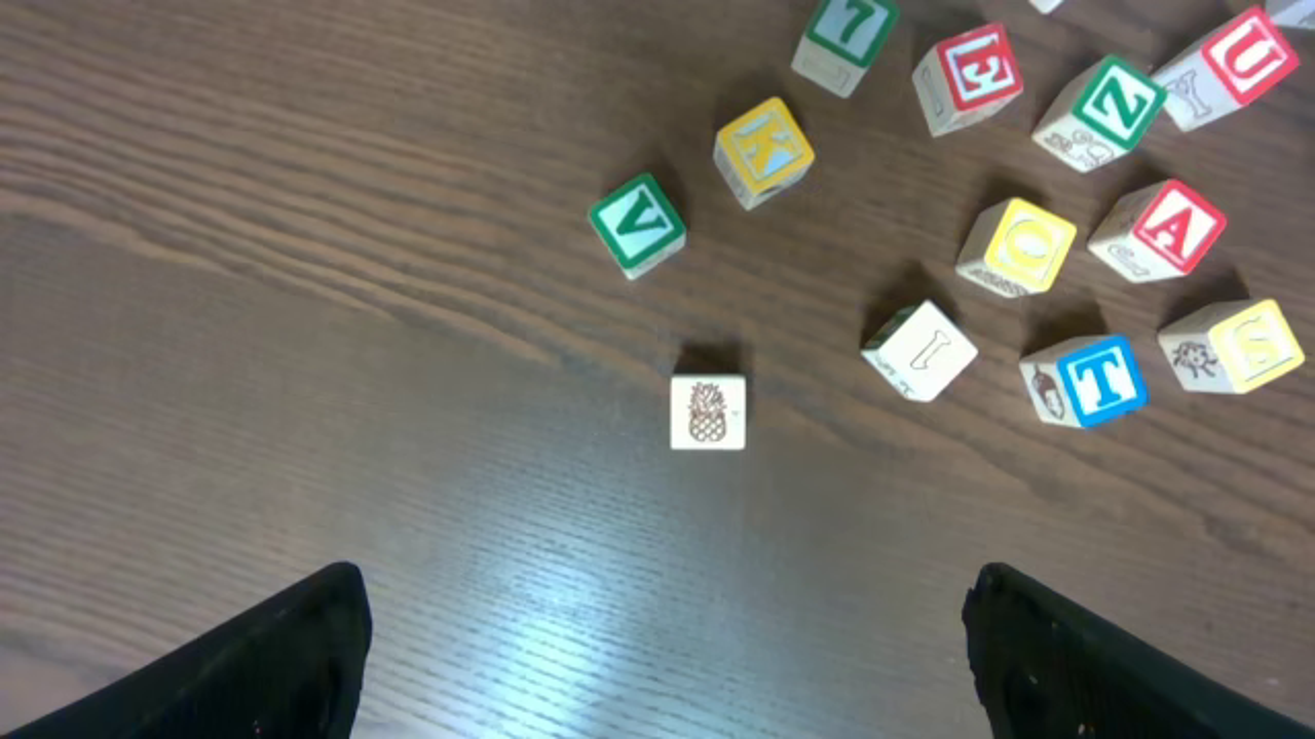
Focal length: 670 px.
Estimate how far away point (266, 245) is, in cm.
30.4
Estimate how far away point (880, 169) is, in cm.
29.9
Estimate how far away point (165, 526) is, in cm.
30.6
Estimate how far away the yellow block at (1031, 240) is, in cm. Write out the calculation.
Real span ≈ 3.1 cm
Edge pixels: (1012, 280), (1046, 212)
Span in pixels = √((1046 − 1012)² + (280 − 212)²) = 76 px
Distance from the camera = focal length × real span / span in pixels = 670 × 3.1 / 76 = 27.3 cm
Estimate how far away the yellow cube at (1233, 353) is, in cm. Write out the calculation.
Real span ≈ 3.7 cm
Edge pixels: (1210, 307), (1252, 389)
Span in pixels = √((1252 − 1210)² + (389 − 307)²) = 92 px
Distance from the camera = focal length × real span / span in pixels = 670 × 3.7 / 92 = 26.9 cm
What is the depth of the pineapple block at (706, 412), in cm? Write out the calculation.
Real span ≈ 3.0 cm
Edge pixels: (670, 412), (744, 412)
Span in pixels = 744 − 670 = 74 px
Distance from the camera = focal length × real span / span in pixels = 670 × 3.0 / 74 = 27.2 cm
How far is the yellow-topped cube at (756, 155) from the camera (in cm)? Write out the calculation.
Real span ≈ 3.5 cm
Edge pixels: (725, 175), (801, 129)
Span in pixels = √((801 − 725)² + (175 − 129)²) = 89 px
Distance from the camera = focal length × real span / span in pixels = 670 × 3.5 / 89 = 26.3 cm
